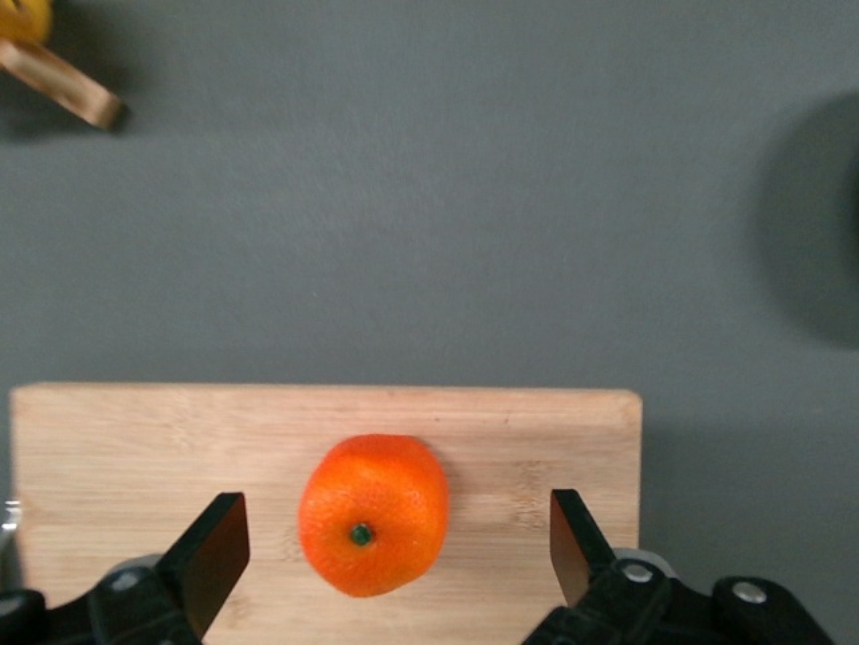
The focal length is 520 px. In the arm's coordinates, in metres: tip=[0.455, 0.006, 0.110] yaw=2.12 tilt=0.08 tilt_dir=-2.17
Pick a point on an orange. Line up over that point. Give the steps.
Orange: pixel (373, 504)
Going straight down, the gripper lands at: (416, 463)
Error right in the picture ≈ -0.016 m
Error up in the picture ≈ -0.013 m
Picture right, in the arm's axes = (cos(yaw), sin(yaw)) = (cos(2.12), sin(2.12)) = (-0.522, 0.853)
Picture up, in the arm's axes = (-sin(yaw), cos(yaw)) = (-0.853, -0.522)
Move = error right × picture right + error up × picture up = -0.016 × (-0.522, 0.853) + (-0.013) × (-0.853, -0.522) = (0.019, -0.007) m
Goal = tip + move = (0.455, 0.006) + (0.019, -0.007) = (0.474, -0.001) m
Distance to move = √(0.019² + (-0.007)²) = 0.02025 m
Already lined up (within 0.02 m)? 0.02025 ≥ 0.02, so no
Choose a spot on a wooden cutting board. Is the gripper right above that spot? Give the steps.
Wooden cutting board: pixel (121, 464)
Going straight down, the gripper lands at: (416, 463)
Error right in the picture ≈ -0.161 m
Error up in the picture ≈ -0.010 m
Picture right, in the arm's axes = (cos(yaw), sin(yaw)) = (cos(2.12), sin(2.12)) = (-0.522, 0.853)
Picture up, in the arm's axes = (-sin(yaw), cos(yaw)) = (-0.853, -0.522)
Move = error right × picture right + error up × picture up = -0.161 × (-0.522, 0.853) + (-0.010) × (-0.853, -0.522) = (0.093, -0.132) m
Goal = tip + move = (0.455, 0.006) + (0.093, -0.132) = (0.548, -0.126) m
Distance to move = √(0.093² + (-0.132)²) = 0.161 m
Lined up (within 0.02 m)? 0.161 ≥ 0.02, so no
